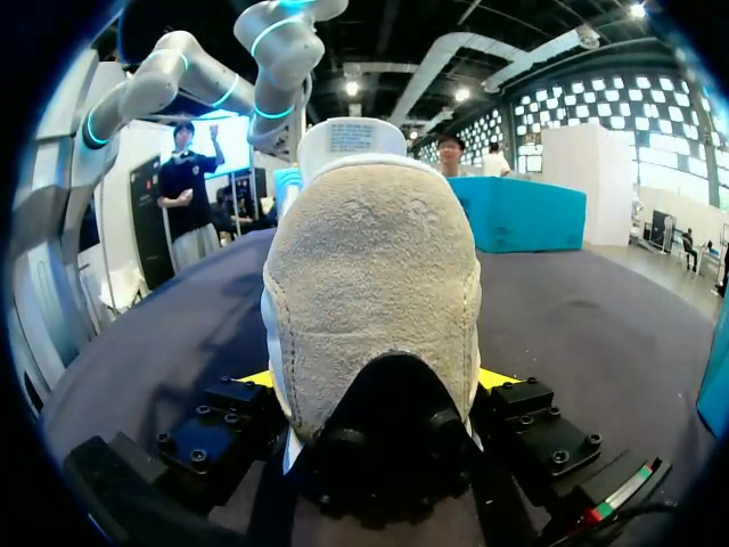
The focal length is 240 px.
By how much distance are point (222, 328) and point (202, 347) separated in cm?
3.4

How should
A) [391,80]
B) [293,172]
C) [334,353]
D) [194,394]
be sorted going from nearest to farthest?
[334,353] → [194,394] → [293,172] → [391,80]

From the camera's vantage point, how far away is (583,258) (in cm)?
36.8

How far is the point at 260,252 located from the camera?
496mm

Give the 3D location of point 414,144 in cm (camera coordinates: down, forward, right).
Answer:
(-413.7, 643.5, 102.3)

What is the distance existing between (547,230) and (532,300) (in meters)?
0.26

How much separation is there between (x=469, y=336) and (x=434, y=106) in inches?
297.82

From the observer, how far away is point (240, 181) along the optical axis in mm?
3441

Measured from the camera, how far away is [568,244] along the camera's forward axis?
0.42 m

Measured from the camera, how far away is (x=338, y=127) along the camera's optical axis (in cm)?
13.6

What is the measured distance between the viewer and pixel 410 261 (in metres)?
0.07

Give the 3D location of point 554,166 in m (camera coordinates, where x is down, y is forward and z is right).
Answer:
(-2.578, 3.959, 3.963)

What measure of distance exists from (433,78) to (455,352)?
6072mm

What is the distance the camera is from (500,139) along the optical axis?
5081 mm

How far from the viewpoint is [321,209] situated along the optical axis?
6.7 centimetres

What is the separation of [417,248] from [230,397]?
0.262ft

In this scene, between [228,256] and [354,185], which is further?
[228,256]

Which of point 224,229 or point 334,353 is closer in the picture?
point 334,353

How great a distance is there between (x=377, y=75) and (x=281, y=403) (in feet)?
20.98

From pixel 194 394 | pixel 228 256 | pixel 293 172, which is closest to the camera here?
pixel 194 394

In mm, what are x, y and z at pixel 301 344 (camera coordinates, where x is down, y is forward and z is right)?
(19, 68, -24)

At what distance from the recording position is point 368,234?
0.07m

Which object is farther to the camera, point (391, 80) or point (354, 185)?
point (391, 80)
